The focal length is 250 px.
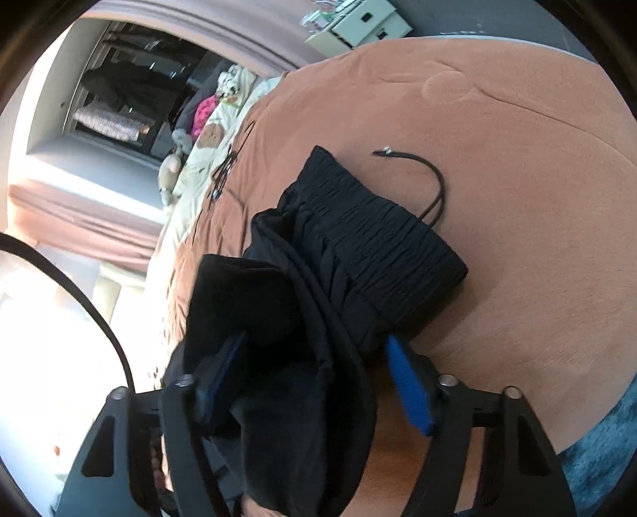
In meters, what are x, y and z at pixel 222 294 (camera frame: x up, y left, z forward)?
(-0.010, 0.039, 0.099)

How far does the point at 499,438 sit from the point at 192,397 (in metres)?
0.09

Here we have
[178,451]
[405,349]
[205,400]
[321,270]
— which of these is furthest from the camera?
[321,270]

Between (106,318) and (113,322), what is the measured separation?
6.4 centimetres

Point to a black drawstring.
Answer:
(442,188)

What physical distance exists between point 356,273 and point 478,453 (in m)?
0.11

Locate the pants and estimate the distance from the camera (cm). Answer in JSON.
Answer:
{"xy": [318, 278], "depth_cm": 13.8}

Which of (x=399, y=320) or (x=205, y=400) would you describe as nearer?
(x=205, y=400)

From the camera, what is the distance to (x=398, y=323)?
0.11 m

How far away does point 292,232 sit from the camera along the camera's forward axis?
0.17 m

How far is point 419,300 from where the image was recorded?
104mm

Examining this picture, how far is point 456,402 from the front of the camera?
5.8 cm

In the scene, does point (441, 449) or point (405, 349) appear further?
point (405, 349)

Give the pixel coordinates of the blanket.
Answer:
[517,198]

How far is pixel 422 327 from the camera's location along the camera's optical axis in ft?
0.40

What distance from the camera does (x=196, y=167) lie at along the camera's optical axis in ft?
3.55

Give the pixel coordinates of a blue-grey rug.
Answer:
(597, 449)

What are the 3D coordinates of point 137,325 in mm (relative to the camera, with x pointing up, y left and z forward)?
(-370, 1204, 1350)

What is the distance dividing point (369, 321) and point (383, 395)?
0.166ft

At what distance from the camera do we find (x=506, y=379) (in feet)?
0.26

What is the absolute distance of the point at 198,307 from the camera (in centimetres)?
9.6
